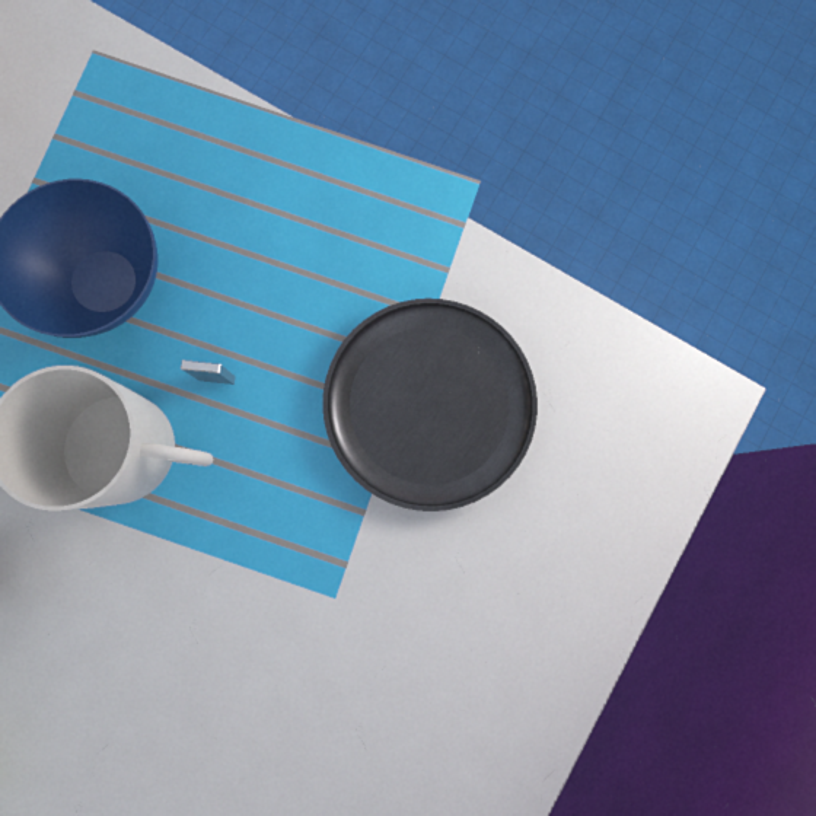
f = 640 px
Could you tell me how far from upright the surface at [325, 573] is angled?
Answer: 90°
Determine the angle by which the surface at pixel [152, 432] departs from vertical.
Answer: 2°
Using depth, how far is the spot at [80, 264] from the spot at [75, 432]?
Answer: 14.4 cm
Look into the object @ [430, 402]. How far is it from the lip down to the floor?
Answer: 1.2 cm
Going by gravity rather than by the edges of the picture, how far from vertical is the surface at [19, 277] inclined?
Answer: 30°
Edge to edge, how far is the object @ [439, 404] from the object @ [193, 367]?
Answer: 7.7 cm
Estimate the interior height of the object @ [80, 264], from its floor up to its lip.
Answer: 5.7 cm
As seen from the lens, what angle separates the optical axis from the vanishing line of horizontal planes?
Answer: 82°
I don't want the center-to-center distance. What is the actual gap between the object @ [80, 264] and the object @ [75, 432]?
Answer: 3.2 cm
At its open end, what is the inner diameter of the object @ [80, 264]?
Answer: 12.3 cm
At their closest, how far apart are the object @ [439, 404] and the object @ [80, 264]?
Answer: 15.0 cm
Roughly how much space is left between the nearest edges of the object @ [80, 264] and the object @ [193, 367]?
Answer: 5.2 cm
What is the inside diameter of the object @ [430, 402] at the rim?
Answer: 17.0 cm
